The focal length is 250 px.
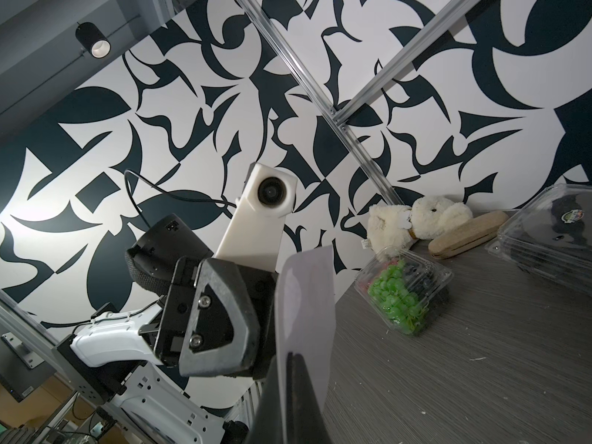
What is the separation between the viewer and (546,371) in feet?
1.074

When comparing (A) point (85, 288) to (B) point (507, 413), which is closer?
(B) point (507, 413)

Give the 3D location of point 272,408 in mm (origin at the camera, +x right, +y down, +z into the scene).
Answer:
(-6, 48, 68)

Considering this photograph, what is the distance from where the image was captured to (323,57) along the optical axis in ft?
2.337

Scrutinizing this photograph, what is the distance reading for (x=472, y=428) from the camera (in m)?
0.336

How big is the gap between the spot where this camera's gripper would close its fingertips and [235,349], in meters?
0.043

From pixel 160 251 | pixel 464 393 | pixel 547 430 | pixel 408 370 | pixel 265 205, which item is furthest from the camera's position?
pixel 408 370

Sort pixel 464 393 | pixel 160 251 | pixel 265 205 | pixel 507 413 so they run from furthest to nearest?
1. pixel 464 393
2. pixel 507 413
3. pixel 160 251
4. pixel 265 205

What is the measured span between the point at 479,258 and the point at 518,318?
0.156 metres

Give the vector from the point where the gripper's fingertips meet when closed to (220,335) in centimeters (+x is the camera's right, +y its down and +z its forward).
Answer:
(-4.2, 1.0, 4.8)

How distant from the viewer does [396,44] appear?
1.768 ft

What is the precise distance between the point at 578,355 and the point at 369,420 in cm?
31.0

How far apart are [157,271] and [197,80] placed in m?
0.686

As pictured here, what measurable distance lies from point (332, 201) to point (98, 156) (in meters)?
0.691

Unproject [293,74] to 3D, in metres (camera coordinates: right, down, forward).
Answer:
(-0.008, -0.449, 0.812)

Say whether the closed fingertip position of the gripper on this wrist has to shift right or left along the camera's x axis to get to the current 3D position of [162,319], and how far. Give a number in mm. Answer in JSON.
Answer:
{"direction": "left", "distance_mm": 88}

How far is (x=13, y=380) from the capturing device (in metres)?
0.560

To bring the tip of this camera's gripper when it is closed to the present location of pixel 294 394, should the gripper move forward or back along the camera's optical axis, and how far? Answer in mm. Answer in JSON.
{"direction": "back", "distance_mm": 23}

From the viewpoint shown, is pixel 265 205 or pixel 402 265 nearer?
pixel 265 205

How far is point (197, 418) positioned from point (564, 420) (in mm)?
525

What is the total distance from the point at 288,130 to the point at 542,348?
734 millimetres

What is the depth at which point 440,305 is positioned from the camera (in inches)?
19.58

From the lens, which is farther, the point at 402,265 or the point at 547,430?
the point at 402,265

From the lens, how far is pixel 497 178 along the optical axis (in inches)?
22.89

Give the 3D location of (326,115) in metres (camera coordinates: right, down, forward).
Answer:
(0.100, -0.334, 0.838)

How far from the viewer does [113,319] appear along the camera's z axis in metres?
0.360

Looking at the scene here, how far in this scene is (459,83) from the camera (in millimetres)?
509
